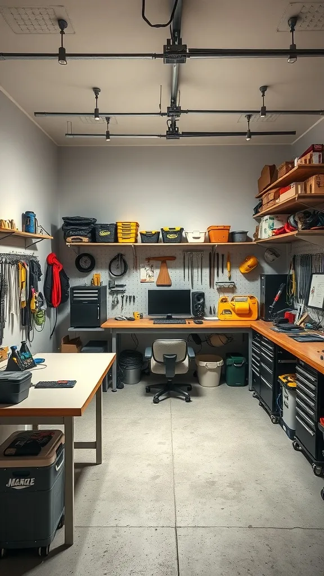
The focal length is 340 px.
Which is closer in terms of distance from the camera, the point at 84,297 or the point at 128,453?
the point at 128,453

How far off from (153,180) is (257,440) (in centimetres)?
355

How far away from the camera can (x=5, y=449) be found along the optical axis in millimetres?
1899

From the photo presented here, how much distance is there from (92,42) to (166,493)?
335cm

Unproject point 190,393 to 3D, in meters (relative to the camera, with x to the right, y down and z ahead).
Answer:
(0.35, 1.29, 4.19)

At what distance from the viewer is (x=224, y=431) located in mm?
3213

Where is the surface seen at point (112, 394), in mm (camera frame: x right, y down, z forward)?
(-607, 1308, 4223)

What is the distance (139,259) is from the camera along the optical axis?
4.92 meters

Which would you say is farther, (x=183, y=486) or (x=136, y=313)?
(x=136, y=313)

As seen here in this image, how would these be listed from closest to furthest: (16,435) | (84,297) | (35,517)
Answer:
1. (35,517)
2. (16,435)
3. (84,297)

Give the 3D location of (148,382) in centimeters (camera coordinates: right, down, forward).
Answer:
(-18, 127, 462)

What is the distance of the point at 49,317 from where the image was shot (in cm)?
464

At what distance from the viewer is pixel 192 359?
360 cm

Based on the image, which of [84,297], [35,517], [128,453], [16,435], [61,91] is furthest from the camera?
[84,297]

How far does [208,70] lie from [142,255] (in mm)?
2509

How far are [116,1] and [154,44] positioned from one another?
50 cm

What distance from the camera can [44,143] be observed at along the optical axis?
4340 millimetres

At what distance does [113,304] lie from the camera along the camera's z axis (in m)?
4.92

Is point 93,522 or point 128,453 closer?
point 93,522

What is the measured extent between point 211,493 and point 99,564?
86 centimetres

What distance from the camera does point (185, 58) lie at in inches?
87.9

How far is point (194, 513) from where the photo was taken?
2.12m

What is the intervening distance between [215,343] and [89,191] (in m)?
2.82
